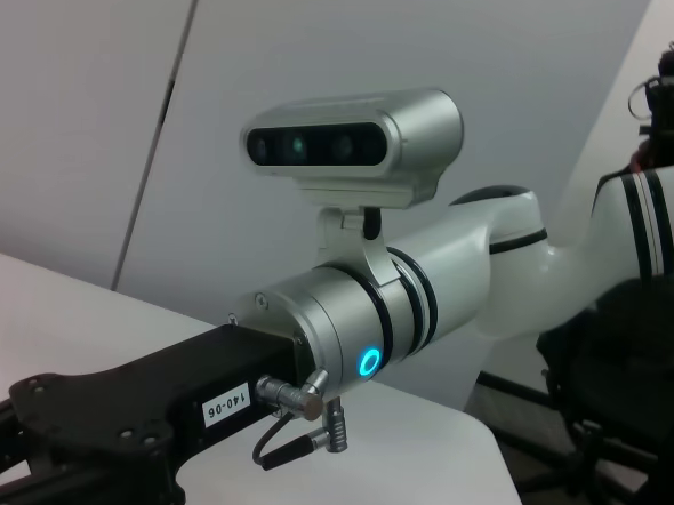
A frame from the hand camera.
[request] Between the spot at (56,168) and the spot at (480,480), what's the distance?
1) 476mm
2) 326mm
3) 224mm
[reply] 1) 476mm
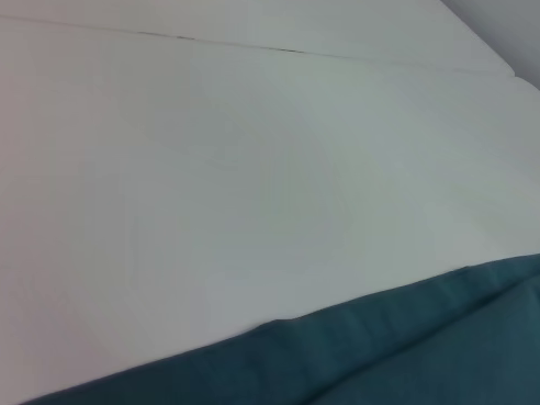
[request] Between the spot at (156,225) and the spot at (101,178), what's the distance?
1) 36mm
2) 79mm
3) 17mm
[reply] 1) 36mm
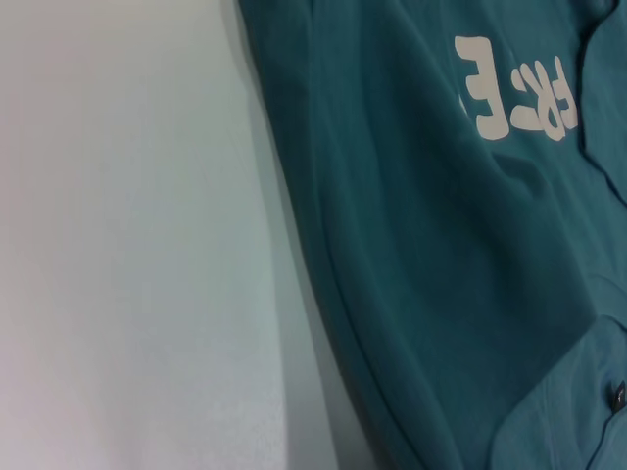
[request] Between the spot at (154,282) and the spot at (211,262), what's the distance?
1) 19mm
2) 49mm
3) 31mm
[reply] 1) 19mm
